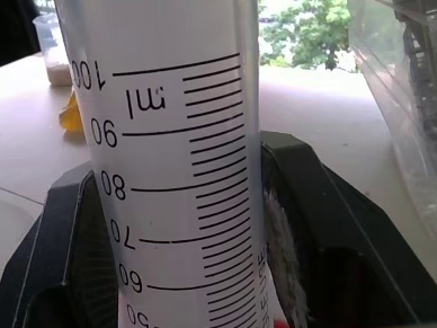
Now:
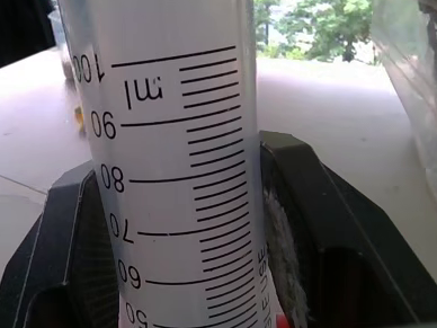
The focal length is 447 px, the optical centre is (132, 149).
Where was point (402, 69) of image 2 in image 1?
[381, 77]
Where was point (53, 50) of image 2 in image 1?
[38, 55]
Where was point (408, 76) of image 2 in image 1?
[386, 83]
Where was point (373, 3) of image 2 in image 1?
[352, 13]
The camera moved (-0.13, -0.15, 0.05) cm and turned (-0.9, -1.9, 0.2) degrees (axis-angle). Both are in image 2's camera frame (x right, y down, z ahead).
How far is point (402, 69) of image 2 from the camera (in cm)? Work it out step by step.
Match in image 1: (381, 77)
Lens distortion: small
Corrected for the turn = (381, 77) rotated by (0.9, 1.9, -0.2) degrees = (401, 67)
Parallax in y = 67 - 69 = -2 px, too small to triangulate
Depth ≈ 28.3 cm
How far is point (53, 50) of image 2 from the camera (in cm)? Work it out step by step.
Match in image 1: (38, 55)
Lens distortion: small
Corrected for the turn = (38, 55) rotated by (0.9, 1.9, -0.2) degrees = (53, 49)
Parallax in y = 49 - 50 = -1 px, too small to triangulate
Depth ≈ 76.9 cm
